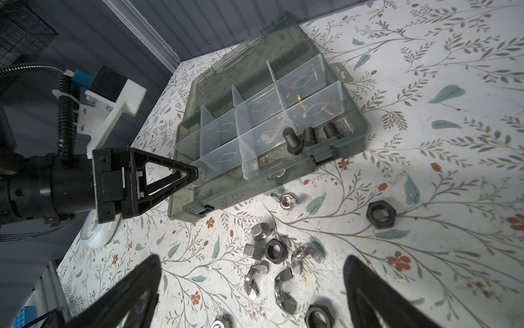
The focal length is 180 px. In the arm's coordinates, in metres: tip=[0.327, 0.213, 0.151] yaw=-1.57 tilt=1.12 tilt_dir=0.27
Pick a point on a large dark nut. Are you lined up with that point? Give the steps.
Large dark nut: at (381, 223)
Going straight down, the gripper lands at: (316, 280)
Gap right in the picture ≈ 0.073 m
Gap up in the picture ≈ 0.042 m
Picture right, in the arm's axes = (cos(yaw), sin(yaw)) = (cos(-1.57), sin(-1.57)) = (0.001, -1.000)
Picture up, in the arm's axes = (-sin(yaw), cos(yaw)) = (1.000, 0.001)
Move = gap right × picture right + gap up × picture up = 0.073 × (0.001, -1.000) + 0.042 × (1.000, 0.001) = (0.042, -0.073) m
Target = tip + move = (0.327, 0.213) + (0.042, -0.073) = (0.369, 0.140) m
Distance to move = √(0.042² + (-0.073)²) = 0.084 m
Lined up (within 0.02 m)? 0.084 ≥ 0.02, so no
